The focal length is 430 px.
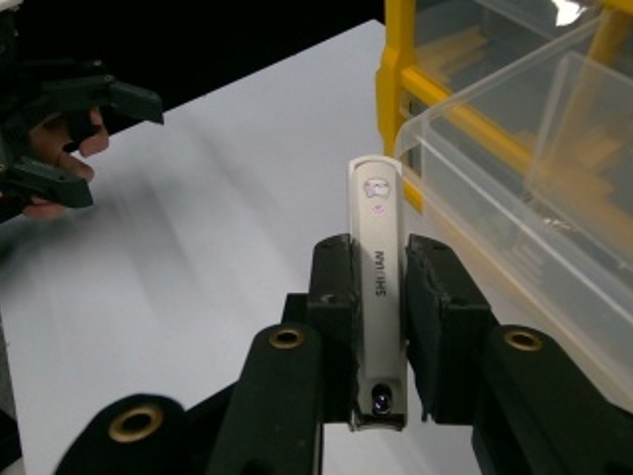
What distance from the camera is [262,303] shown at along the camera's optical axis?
332 mm

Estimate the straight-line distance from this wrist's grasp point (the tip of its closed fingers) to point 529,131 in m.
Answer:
0.127

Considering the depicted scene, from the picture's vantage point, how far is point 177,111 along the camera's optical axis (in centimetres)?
49.4

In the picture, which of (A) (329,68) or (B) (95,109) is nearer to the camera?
(B) (95,109)

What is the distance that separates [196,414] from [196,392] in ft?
0.847

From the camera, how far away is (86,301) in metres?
0.358

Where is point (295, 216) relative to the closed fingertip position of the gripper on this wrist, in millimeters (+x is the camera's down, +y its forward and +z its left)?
(-25, 267, 32)

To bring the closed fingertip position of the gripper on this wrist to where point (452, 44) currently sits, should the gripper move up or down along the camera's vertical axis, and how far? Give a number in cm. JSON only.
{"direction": "up", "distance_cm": 11.8}

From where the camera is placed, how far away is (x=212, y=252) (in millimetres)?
369

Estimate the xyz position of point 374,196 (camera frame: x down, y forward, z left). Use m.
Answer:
(-0.009, 0.093, -0.013)

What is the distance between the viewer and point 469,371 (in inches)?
2.78

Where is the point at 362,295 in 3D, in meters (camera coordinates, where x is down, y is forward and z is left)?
(0.012, 0.089, -0.010)

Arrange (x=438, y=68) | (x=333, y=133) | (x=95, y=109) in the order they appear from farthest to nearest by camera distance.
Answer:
1. (x=333, y=133)
2. (x=95, y=109)
3. (x=438, y=68)

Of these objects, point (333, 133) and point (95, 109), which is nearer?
point (95, 109)

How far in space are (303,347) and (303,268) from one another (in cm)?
28.1

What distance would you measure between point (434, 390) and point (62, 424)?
0.316 metres

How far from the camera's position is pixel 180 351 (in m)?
0.319

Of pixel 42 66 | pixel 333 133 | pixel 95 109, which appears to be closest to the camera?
pixel 42 66

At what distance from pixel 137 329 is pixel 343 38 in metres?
0.417

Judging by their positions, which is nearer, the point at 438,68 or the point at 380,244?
the point at 380,244

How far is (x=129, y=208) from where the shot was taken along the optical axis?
413 millimetres

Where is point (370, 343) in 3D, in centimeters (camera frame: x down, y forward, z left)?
(2.1, 8.7, -1.1)

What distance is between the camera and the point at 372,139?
42.2 centimetres

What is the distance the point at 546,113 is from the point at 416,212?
0.191 meters

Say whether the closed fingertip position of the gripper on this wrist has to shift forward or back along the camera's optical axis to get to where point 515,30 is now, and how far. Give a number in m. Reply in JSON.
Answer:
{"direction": "forward", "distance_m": 0.087}

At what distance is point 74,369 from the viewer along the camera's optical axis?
32.3cm
